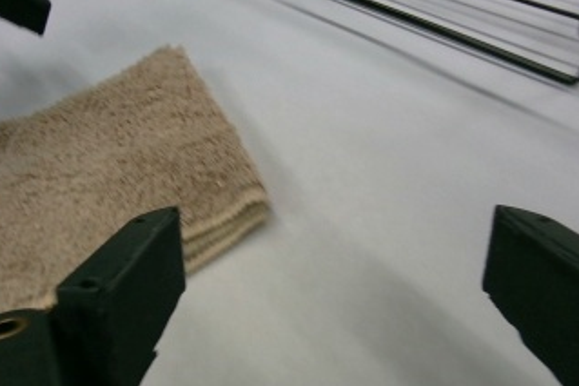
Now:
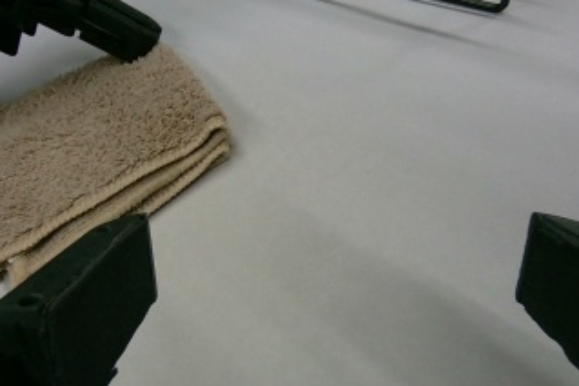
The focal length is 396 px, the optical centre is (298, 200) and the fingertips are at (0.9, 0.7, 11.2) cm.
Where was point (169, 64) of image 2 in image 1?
[200, 105]
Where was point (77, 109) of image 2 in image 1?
[90, 146]
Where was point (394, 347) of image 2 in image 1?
out of view
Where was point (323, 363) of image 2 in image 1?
out of view
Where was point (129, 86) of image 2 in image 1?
[152, 125]
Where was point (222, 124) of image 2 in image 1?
[261, 196]
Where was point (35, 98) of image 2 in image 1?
[43, 125]
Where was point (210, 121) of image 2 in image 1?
[247, 193]
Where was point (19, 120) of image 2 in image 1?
[23, 150]
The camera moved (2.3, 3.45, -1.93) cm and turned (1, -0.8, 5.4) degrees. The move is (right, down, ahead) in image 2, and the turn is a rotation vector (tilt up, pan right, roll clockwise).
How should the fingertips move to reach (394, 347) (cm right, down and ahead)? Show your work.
Match in image 1: out of view, so can't triangulate
Depth by eye ≈ 12.6 cm
Right of the camera = (x - centre x) · depth / focal length = (394 - 298) · 12.6 / 396 = 3.1 cm
Down from the camera = (y - centre y) · depth / focal length = (347 - 200) · 12.6 / 396 = 4.7 cm
From the fingertips = (right, down, depth) - fingertips = (3.1, 4.7, 12.6) - (0.9, 0.7, 11.2) = (2.2, 4.0, 1.4) cm
Between the fingers? no
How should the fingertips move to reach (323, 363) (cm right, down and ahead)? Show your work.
Match in image 1: out of view, so can't triangulate
Depth by eye ≈ 12.8 cm
Right of the camera = (x - centre x) · depth / focal length = (323 - 298) · 12.8 / 396 = 0.8 cm
Down from the camera = (y - centre y) · depth / focal length = (363 - 200) · 12.8 / 396 = 5.3 cm
From the fingertips = (right, down, depth) - fingertips = (0.8, 5.3, 12.8) - (0.9, 0.7, 11.2) = (-0.1, 4.6, 1.6) cm
Between the fingers? no
